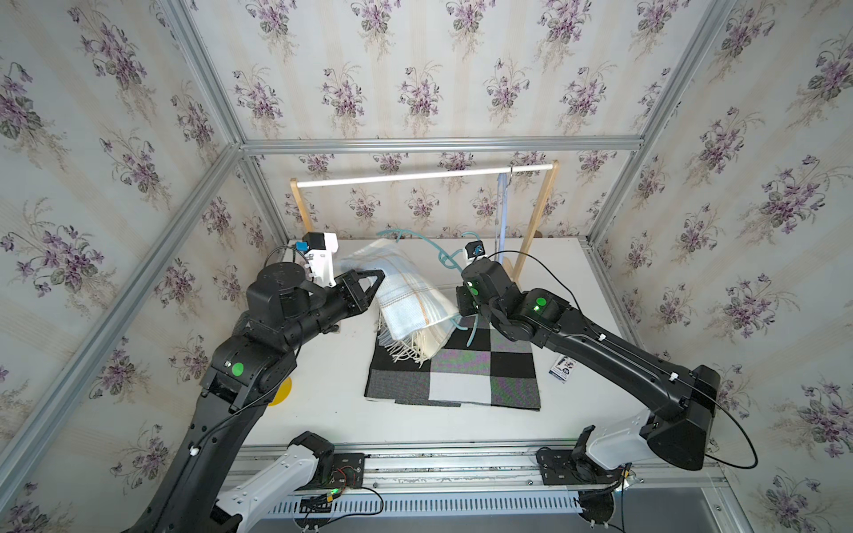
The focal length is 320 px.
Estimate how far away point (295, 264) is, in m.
0.426
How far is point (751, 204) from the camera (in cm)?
69.5
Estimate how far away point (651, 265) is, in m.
0.991
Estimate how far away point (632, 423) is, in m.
0.541
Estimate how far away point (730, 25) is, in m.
0.724
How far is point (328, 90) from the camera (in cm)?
87.8
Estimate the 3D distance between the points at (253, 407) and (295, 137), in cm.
83.7
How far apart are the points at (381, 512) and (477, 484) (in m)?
0.220
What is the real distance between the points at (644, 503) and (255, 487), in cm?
80.5
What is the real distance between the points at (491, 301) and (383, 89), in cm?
67.7
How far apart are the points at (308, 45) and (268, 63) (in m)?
0.116
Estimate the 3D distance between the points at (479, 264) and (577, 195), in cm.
76.6
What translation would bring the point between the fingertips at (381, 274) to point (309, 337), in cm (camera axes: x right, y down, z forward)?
-8.5, 8.8, -12.3
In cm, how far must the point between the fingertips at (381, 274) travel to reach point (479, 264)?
17.5
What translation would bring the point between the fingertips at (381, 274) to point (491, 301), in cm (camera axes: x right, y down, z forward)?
19.0, 4.6, -4.0
